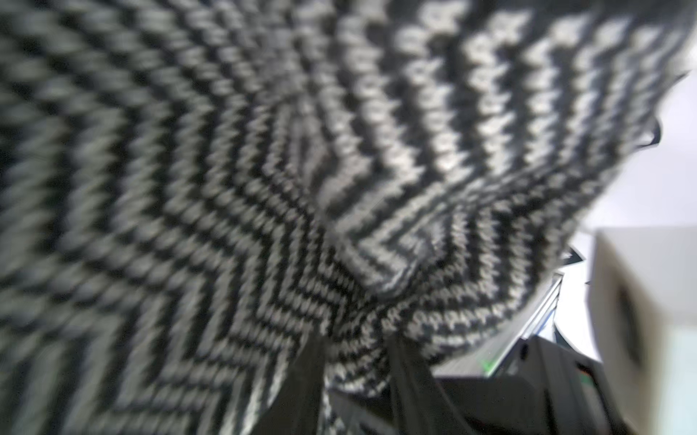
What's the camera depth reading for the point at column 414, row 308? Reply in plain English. The distance from the camera to the point at column 414, row 308 comes out to 7.8 centimetres.
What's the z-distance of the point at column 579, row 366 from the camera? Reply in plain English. From the viewpoint of this photo, the point at column 579, row 366 is 9.3 centimetres away.
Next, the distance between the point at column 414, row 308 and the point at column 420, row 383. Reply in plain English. The point at column 420, row 383 lies at a distance from the point at column 414, row 308 of about 2.0 centimetres.
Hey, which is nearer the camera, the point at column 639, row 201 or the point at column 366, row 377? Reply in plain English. Looking at the point at column 639, row 201 and the point at column 366, row 377, the camera sits closer to the point at column 366, row 377.
